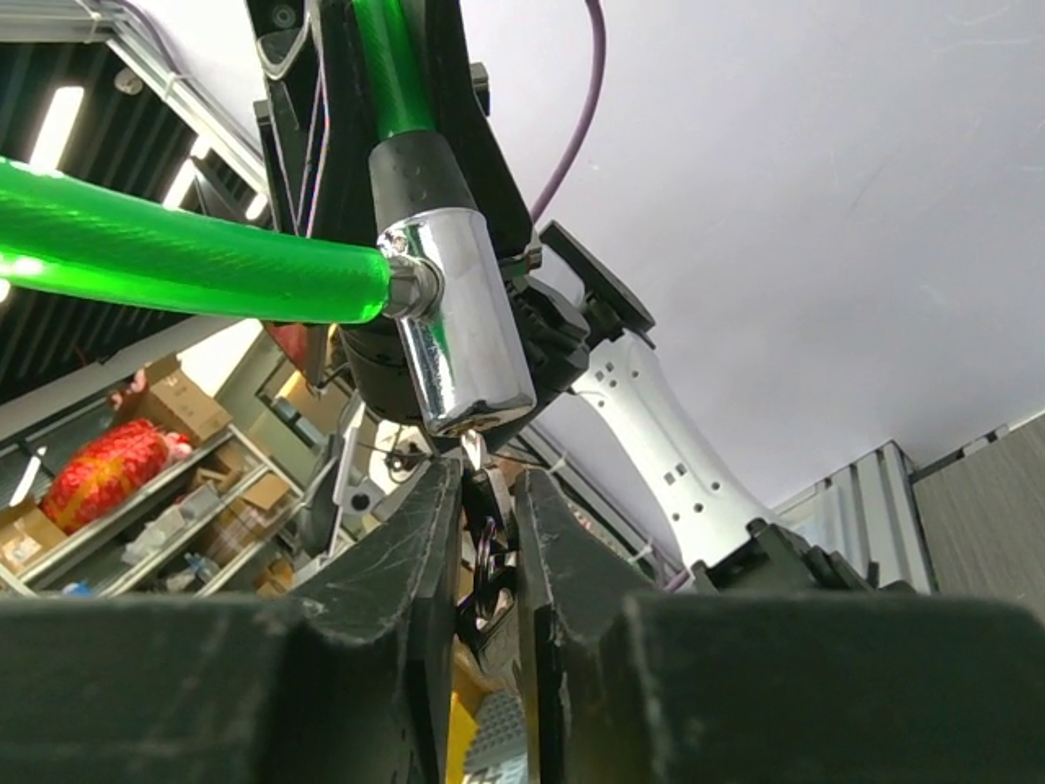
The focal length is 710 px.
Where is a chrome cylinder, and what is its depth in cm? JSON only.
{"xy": [462, 350], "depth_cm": 12.7}
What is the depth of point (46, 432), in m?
3.532
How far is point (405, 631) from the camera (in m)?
0.063
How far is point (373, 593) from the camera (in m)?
0.078
